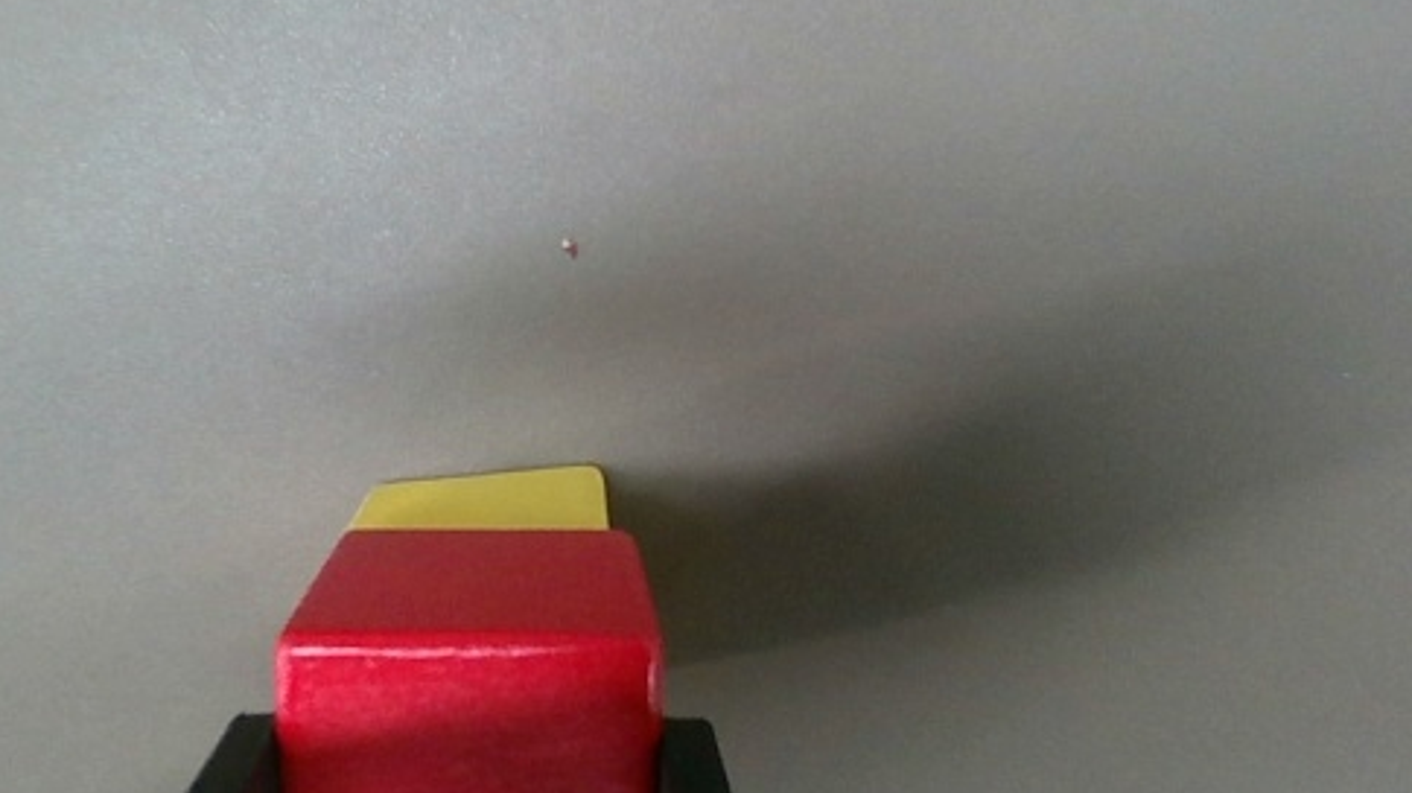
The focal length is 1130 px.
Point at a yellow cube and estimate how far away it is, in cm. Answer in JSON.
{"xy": [482, 502], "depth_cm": 22.4}
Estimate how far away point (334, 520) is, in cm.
24.5
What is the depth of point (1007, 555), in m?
0.244
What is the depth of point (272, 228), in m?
0.235
